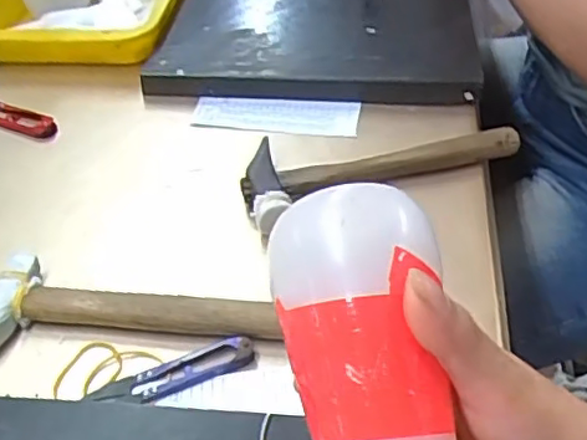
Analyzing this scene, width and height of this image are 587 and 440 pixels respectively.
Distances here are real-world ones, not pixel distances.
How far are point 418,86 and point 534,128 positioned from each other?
18.3cm

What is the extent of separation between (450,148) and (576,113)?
20.5 cm

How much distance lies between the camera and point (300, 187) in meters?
0.523

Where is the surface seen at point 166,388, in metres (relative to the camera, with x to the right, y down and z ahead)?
(-0.073, 0.097, 0.412)

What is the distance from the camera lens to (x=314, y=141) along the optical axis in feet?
1.967

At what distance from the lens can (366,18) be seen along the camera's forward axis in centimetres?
70.0

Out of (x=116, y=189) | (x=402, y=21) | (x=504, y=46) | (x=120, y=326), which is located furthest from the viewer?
(x=504, y=46)

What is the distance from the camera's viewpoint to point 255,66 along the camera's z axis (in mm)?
631

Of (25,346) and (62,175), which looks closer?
(25,346)

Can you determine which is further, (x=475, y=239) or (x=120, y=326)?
(x=475, y=239)

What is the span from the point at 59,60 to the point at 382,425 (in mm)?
561

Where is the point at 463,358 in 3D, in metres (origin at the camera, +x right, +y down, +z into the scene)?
(0.059, 0.048, 0.249)

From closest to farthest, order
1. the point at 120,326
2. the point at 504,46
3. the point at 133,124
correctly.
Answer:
1. the point at 120,326
2. the point at 133,124
3. the point at 504,46

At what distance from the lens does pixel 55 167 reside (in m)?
0.577

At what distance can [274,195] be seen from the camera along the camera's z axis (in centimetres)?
49.7

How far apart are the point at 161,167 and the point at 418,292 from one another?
374 millimetres

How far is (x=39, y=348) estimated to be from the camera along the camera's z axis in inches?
17.44

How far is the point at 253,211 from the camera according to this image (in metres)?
0.511

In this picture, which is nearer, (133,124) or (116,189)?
(116,189)

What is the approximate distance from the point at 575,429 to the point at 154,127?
44.6cm

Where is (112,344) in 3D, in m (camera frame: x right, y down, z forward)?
(-0.112, 0.077, 0.440)

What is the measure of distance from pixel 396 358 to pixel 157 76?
0.454m

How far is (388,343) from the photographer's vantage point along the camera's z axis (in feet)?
0.795
